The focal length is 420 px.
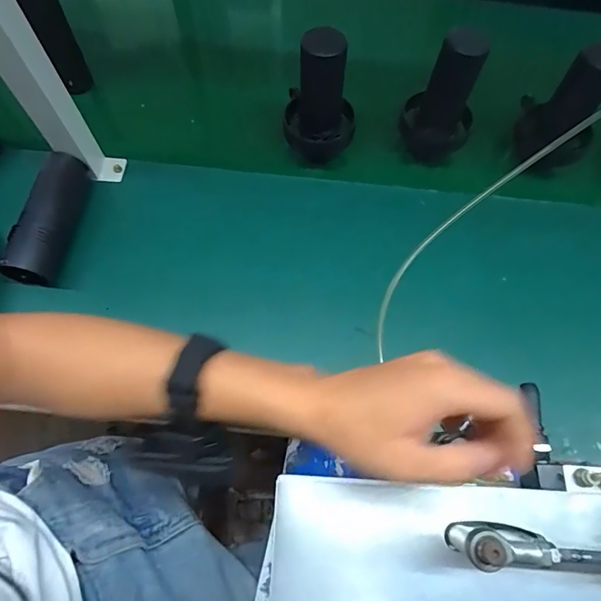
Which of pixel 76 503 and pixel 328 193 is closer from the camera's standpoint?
pixel 76 503

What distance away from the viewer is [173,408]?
27.5 centimetres

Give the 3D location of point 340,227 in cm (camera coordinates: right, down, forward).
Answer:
(5.9, -10.5, 60.9)

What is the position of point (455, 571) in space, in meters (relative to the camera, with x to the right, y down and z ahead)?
(0.109, 0.190, 0.295)

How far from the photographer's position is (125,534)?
42.3cm

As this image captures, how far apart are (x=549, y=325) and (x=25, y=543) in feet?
1.98

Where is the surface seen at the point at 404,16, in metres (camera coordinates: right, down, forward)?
(0.289, -0.787, 1.166)

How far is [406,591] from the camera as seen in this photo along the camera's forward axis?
0.29 meters

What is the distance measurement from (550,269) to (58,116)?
0.63 metres

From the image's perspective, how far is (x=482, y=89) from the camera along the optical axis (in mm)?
608

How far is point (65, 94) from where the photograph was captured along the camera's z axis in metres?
0.49

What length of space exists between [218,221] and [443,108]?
0.34 meters

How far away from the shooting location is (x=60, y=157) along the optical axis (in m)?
0.53

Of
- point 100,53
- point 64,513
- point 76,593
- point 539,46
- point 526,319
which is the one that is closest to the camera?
point 76,593

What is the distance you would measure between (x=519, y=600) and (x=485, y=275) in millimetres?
369

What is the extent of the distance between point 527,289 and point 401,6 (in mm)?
1008

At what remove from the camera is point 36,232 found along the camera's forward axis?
470mm

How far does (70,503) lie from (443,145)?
2.046ft

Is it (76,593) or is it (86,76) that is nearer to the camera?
(76,593)

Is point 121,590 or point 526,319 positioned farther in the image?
point 526,319

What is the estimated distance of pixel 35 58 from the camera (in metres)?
0.42

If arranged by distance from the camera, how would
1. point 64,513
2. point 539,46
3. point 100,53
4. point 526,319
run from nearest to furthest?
1. point 64,513
2. point 526,319
3. point 539,46
4. point 100,53

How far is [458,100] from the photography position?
53.8 cm
